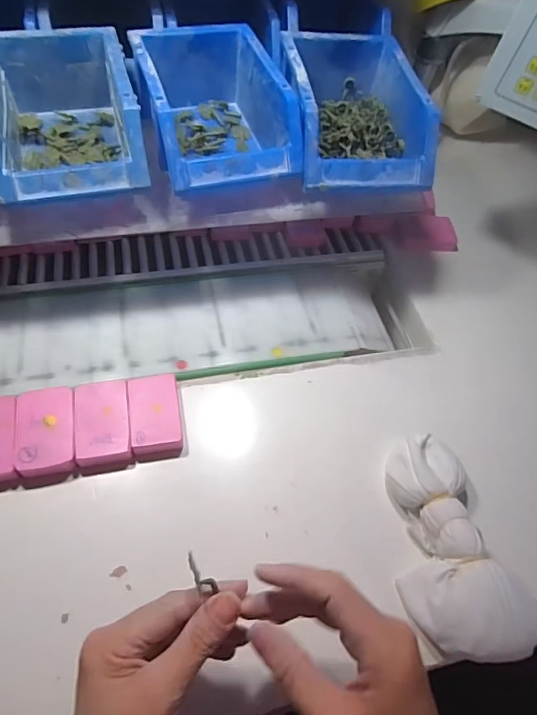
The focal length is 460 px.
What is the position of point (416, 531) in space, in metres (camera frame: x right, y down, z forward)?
(0.121, 0.141, 0.392)

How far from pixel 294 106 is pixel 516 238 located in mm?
372

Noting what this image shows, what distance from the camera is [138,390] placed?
1.357 feet

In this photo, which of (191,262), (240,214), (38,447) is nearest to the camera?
(38,447)

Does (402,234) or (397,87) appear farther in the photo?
(402,234)

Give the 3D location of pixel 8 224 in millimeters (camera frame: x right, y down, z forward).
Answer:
(-221, -113, 382)

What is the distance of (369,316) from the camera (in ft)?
1.684

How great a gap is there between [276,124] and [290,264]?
15.6 cm

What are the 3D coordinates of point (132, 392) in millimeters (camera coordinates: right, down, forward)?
(-122, 31, 412)

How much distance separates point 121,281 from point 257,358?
0.573 feet

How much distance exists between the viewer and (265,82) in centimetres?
42.0

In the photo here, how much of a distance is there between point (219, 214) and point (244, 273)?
11.3 centimetres

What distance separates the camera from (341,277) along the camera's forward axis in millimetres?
538

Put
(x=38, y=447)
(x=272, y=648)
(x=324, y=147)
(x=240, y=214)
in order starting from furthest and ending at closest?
1. (x=324, y=147)
2. (x=240, y=214)
3. (x=38, y=447)
4. (x=272, y=648)

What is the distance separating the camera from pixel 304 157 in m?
0.401

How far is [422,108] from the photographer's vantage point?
1.361 feet

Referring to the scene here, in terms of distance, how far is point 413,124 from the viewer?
0.429 m

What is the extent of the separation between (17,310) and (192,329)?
0.177m

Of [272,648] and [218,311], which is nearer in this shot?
[272,648]

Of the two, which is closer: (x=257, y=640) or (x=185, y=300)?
(x=257, y=640)

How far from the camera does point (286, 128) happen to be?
1.336ft

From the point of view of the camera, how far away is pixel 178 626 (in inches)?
10.35

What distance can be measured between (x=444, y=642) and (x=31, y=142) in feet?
1.789
